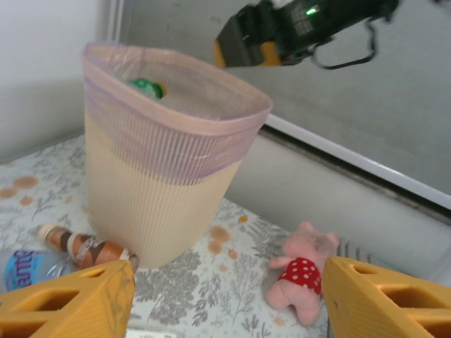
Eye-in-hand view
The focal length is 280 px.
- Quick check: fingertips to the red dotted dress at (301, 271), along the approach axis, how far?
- Still 11.7 inches.
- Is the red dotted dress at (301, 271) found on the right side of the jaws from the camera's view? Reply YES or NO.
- YES
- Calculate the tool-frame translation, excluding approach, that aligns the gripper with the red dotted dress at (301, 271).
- You'd move 5.3 inches to the right and 11.9 inches down.
